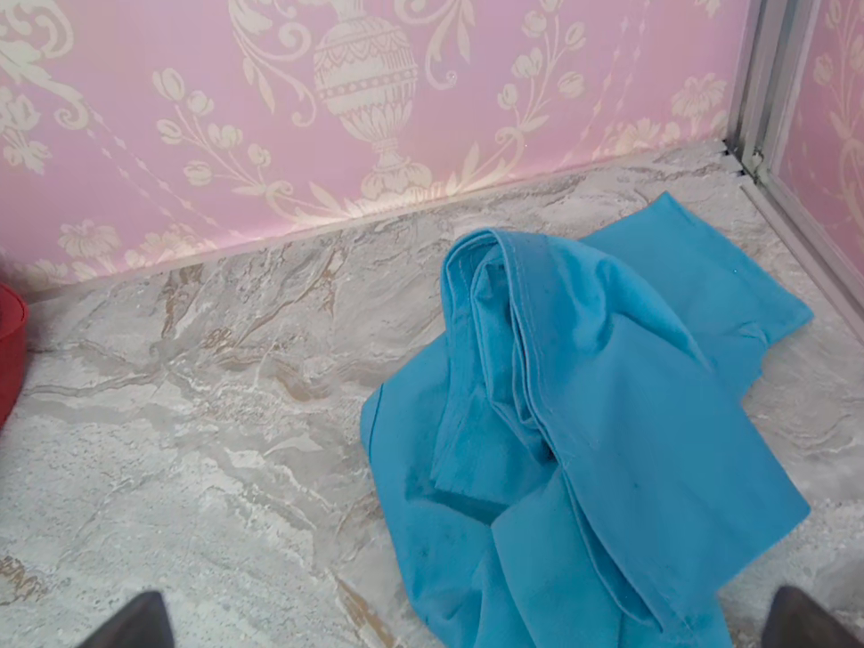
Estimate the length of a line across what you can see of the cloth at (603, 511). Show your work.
Actual size ≈ 21.0 cm
Opposite edges: (383, 511), (807, 511)
Size in pixels = 807 - 383 = 424 px
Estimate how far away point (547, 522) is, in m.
0.261
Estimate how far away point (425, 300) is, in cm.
45.2
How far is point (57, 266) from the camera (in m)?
0.546
